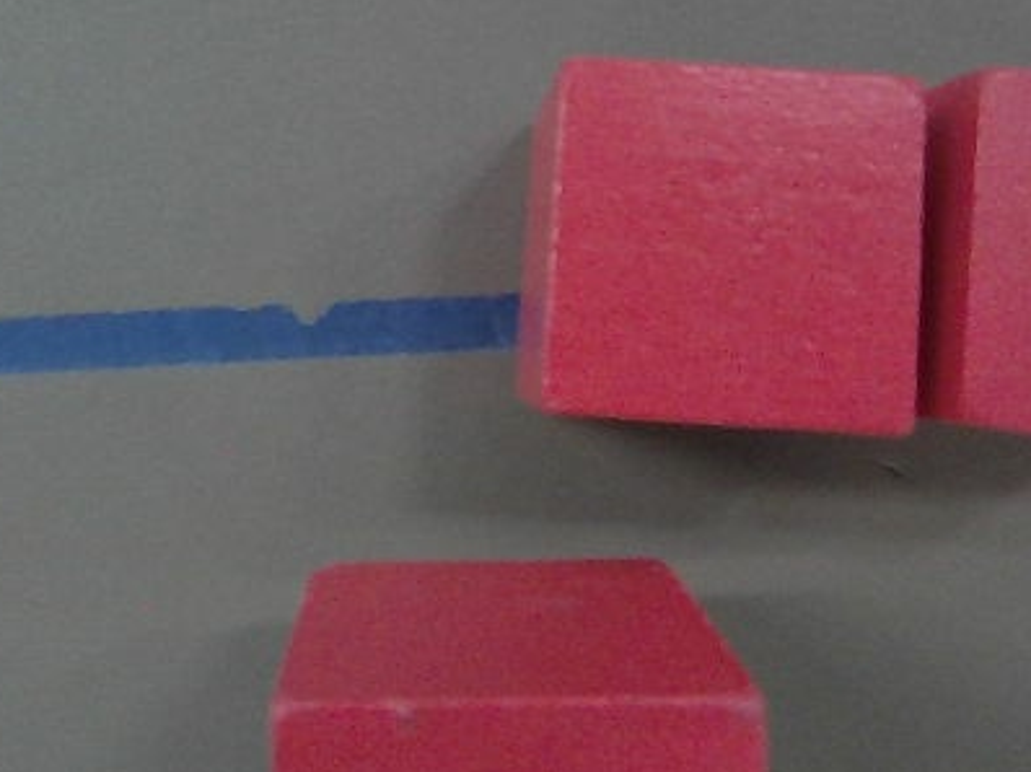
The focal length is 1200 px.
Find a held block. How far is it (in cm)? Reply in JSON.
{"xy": [509, 687], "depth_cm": 13.2}
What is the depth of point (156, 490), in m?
0.211
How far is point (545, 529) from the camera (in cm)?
21.0
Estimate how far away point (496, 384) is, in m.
0.212
